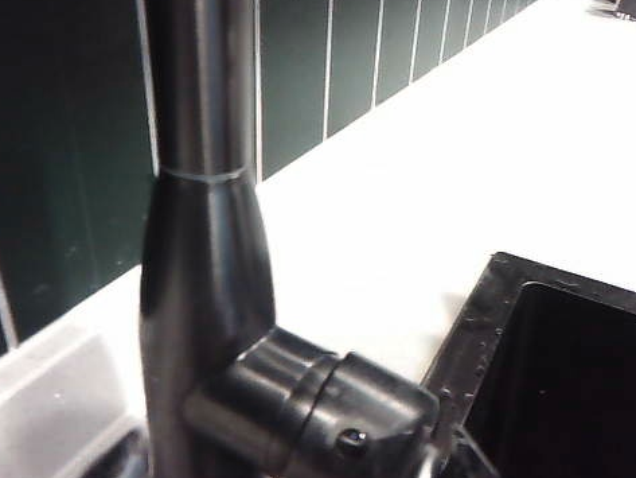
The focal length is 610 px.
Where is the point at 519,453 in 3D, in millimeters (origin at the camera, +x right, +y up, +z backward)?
(138, -146, -420)

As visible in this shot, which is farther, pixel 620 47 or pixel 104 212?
pixel 620 47

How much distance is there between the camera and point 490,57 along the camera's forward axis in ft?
2.344

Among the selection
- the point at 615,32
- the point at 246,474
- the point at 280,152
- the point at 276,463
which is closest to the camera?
the point at 276,463

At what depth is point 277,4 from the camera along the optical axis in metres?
0.309

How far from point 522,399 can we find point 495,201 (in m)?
0.149

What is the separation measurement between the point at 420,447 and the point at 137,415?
0.529 ft

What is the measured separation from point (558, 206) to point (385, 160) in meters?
0.139

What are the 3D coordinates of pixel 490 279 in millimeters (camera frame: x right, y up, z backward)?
(105, -25, -368)

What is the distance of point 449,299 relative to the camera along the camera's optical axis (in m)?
0.356

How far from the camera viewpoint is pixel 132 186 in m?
0.258

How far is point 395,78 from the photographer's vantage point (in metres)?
0.487

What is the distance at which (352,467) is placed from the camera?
0.155 metres

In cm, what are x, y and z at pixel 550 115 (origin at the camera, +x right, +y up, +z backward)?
(24.9, 13.3, -63.6)

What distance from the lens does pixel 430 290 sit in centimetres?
36.3

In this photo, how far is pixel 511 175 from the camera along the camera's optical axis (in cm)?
50.6

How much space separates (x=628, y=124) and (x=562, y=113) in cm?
6.7

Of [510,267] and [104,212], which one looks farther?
[510,267]

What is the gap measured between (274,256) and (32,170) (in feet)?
0.561

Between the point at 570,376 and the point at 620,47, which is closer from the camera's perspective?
the point at 570,376

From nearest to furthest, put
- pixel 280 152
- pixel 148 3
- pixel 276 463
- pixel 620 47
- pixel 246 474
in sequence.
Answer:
pixel 148 3 < pixel 276 463 < pixel 246 474 < pixel 280 152 < pixel 620 47

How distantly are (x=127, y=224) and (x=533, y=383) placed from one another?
0.274 m

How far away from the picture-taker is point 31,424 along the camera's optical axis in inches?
9.14
